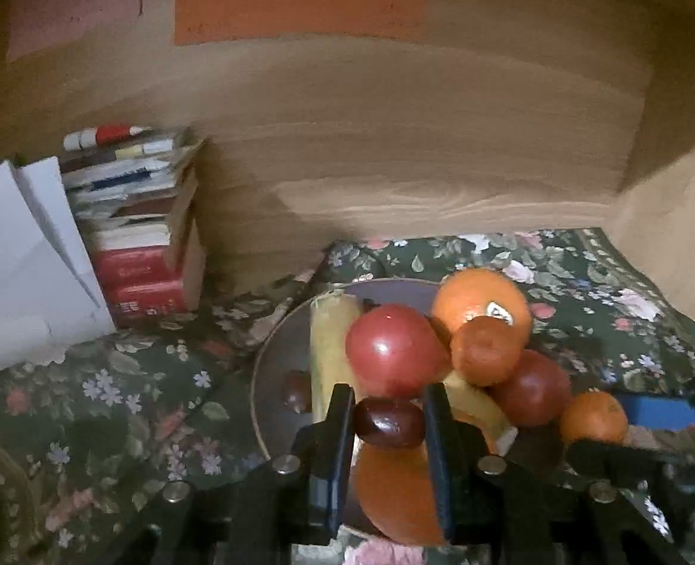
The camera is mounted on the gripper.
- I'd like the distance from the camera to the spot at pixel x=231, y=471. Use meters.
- Its depth is about 0.177m.
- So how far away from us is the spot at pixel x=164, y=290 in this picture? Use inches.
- It's 9.7in away.
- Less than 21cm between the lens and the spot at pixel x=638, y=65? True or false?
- False
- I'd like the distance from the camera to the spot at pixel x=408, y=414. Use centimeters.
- Looks like 11.3cm.
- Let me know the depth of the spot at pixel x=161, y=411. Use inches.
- I'd estimate 7.7in.
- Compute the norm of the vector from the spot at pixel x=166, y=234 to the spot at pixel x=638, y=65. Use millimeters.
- Close to 523mm.
